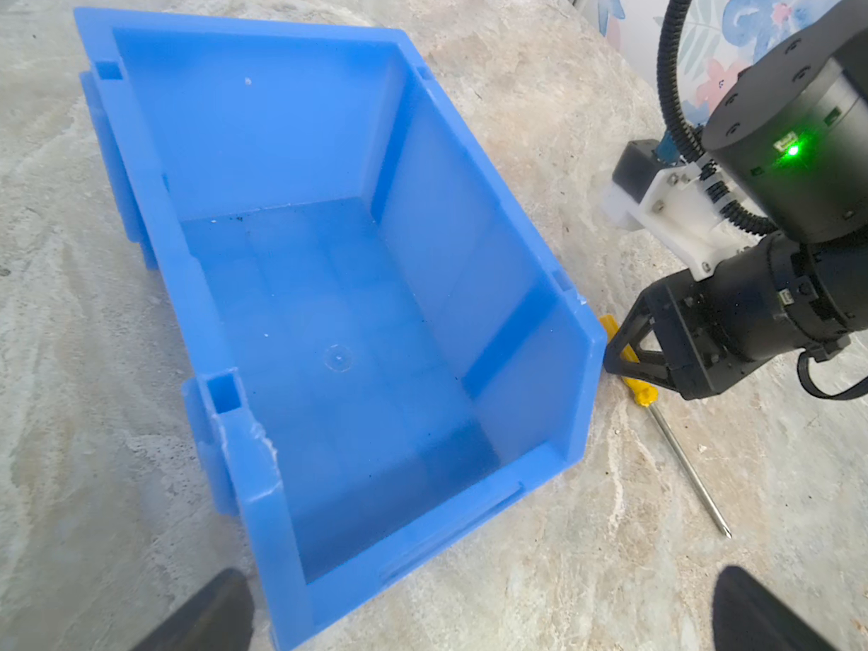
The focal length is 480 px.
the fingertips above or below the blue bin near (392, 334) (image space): below
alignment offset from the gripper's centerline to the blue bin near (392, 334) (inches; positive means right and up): [-2.1, -2.1]
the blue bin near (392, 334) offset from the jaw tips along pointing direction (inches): 7.8
